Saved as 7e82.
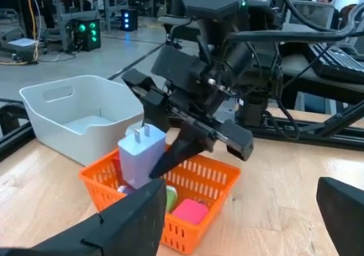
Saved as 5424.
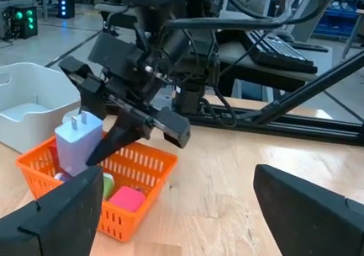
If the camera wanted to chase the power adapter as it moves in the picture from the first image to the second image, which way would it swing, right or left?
left

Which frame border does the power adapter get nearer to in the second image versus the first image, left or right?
left

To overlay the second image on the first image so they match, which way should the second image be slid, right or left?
right

